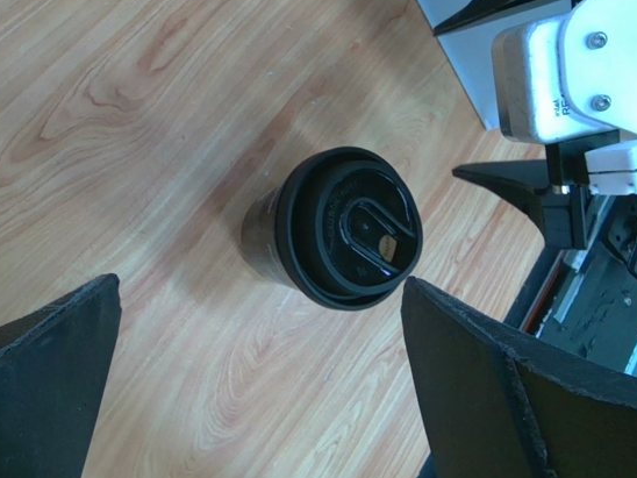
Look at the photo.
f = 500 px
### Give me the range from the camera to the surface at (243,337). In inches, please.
Roughly 14 in from the viewpoint.

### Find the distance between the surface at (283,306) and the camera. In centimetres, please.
Somewhere near 36 cm.

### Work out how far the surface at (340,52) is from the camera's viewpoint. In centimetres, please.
Depth: 40 cm.

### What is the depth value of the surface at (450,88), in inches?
It's roughly 18 in from the lens.

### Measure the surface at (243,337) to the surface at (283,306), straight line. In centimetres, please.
~4 cm

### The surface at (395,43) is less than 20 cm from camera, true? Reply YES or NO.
NO

